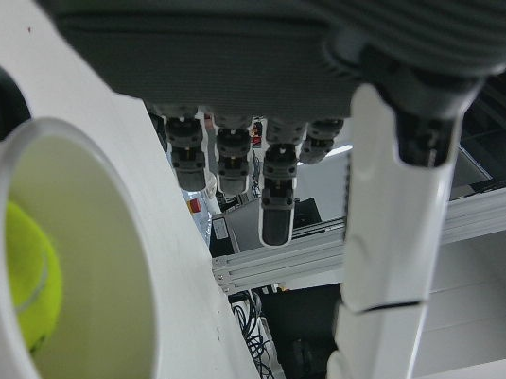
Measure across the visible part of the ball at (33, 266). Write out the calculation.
Actual size ~ 4.6 cm
Edge pixels: (28, 214), (42, 341)
Size in pixels = sqrt((42 - 28)**2 + (341 - 214)**2) = 128 px
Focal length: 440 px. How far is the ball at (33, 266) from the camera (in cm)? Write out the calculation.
Distance = focal length * actual size / size in pixels = 440 * 4.6 / 128 = 15.8 cm
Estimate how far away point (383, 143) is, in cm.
7.7
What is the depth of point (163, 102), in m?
0.092
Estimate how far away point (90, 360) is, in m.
0.168
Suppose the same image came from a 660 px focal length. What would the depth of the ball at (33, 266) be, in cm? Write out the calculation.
Distance = focal length * actual size / size in pixels = 660 * 4.6 / 128 = 23.7 cm
